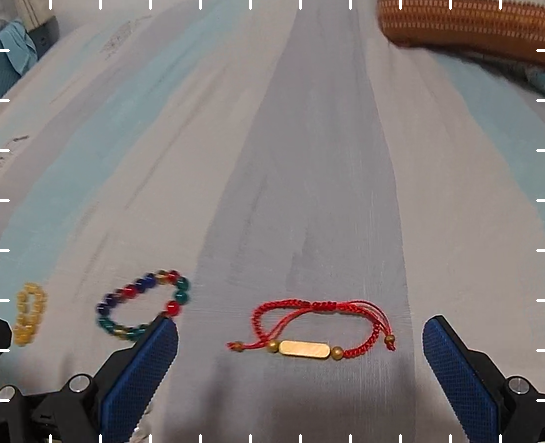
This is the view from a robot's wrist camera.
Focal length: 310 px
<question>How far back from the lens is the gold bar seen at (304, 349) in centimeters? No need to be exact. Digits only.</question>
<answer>16</answer>
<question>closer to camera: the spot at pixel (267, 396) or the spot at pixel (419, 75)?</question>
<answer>spot at pixel (267, 396)</answer>
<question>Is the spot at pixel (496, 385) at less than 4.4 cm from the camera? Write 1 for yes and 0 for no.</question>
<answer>0</answer>
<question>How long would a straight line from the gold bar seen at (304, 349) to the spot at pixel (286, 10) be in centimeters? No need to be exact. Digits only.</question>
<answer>76</answer>
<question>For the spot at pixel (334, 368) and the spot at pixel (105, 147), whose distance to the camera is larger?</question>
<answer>spot at pixel (105, 147)</answer>
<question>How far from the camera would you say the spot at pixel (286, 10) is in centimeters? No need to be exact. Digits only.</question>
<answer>63</answer>
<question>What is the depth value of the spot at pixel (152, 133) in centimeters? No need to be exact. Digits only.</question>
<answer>35</answer>
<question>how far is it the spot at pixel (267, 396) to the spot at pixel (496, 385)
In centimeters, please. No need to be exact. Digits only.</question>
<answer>13</answer>
